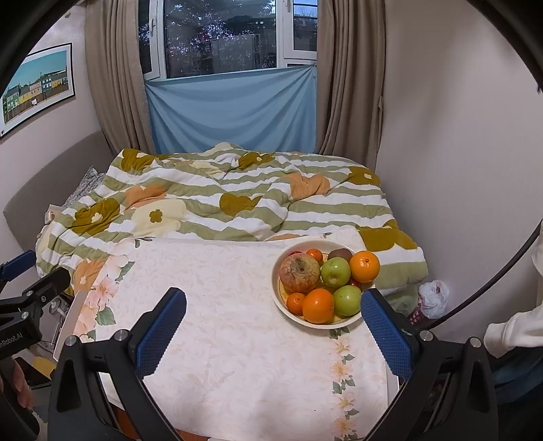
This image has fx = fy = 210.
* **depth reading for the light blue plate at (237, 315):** not visible
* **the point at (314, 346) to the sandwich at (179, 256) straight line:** can't see any sandwich
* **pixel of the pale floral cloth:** (237, 339)
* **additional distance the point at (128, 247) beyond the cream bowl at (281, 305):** 14 cm
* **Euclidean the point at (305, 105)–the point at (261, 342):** 151 cm
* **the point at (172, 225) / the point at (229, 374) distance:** 70 cm
